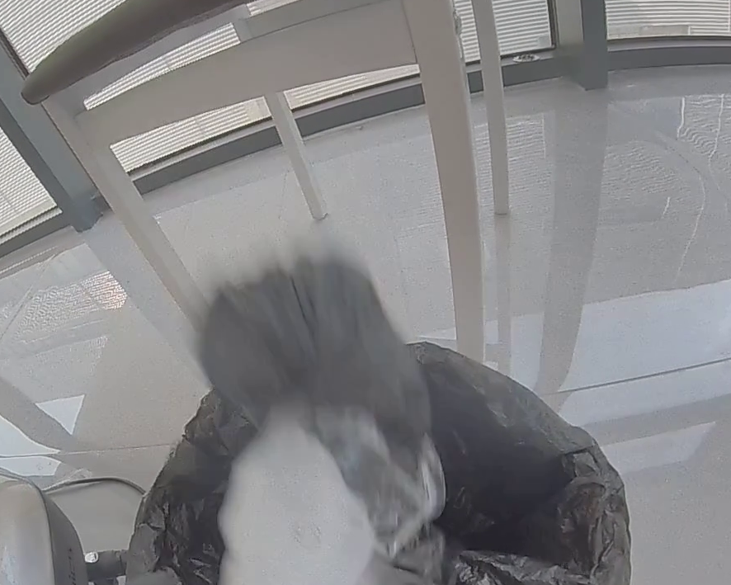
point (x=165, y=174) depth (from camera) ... 1152mm.
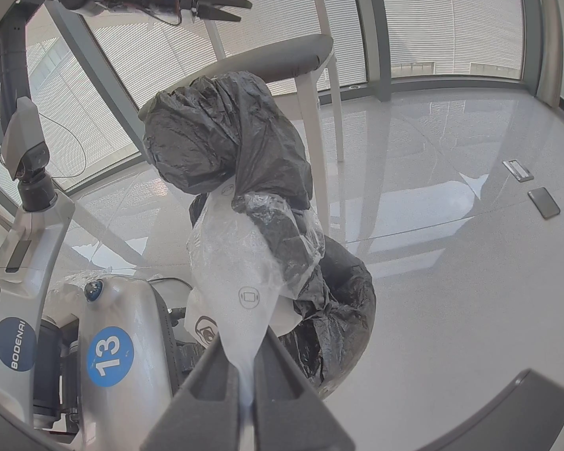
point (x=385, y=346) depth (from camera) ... 379mm.
